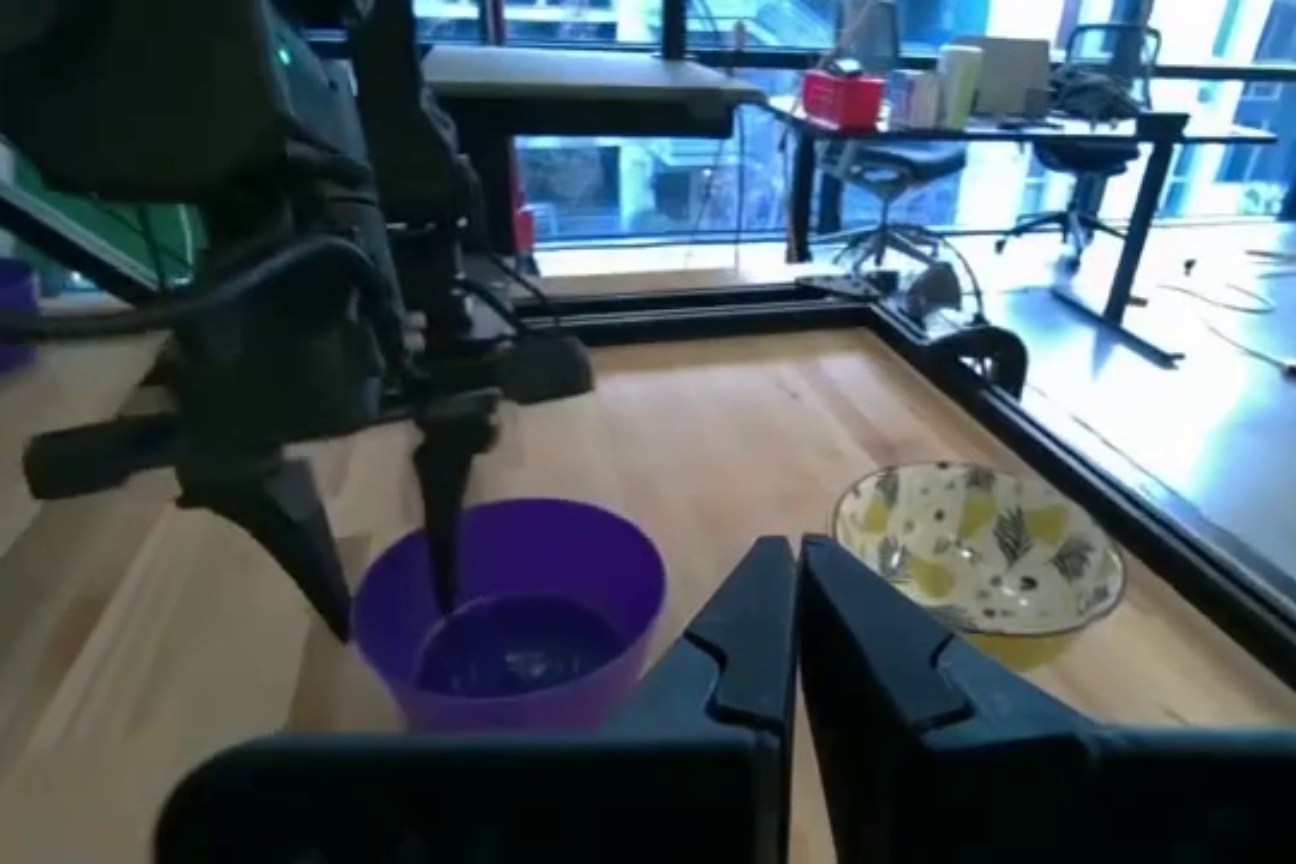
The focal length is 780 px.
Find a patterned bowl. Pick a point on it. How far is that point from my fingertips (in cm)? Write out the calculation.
Where the fingertips would meet: at (800, 572), depth ≈ 10.9 cm
Patterned bowl: at (987, 548), depth ≈ 37.9 cm
Ahead = object depth - fingertip depth = 37.9 - 10.9 = 27.0 cm
Right of the fingertips ≈ 11.7 cm
Down from the fingertips ≈ 3.5 cm
Total distance = √(ahead² + right² + down²) = √(27.0² + 11.7² + 3.5²) = 29.6 cm
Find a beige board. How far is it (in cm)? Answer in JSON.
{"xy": [140, 649], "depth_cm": 32.7}
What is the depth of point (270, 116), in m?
0.192
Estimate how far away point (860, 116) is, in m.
2.232
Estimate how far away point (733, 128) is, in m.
1.072
